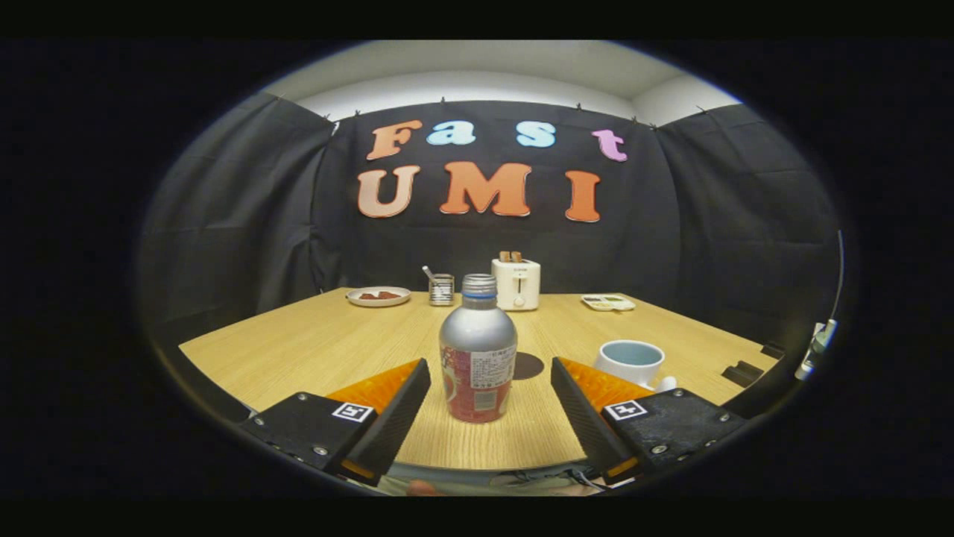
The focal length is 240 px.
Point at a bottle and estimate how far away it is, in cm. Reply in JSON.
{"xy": [478, 350], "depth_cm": 17.8}
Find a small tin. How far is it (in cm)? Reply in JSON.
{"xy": [441, 289], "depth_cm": 67.1}
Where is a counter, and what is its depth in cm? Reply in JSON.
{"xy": [313, 343], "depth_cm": 35.2}
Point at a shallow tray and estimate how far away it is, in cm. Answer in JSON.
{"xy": [608, 302], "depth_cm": 68.7}
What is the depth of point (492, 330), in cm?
18.4
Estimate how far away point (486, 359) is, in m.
0.180
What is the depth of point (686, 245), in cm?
78.0
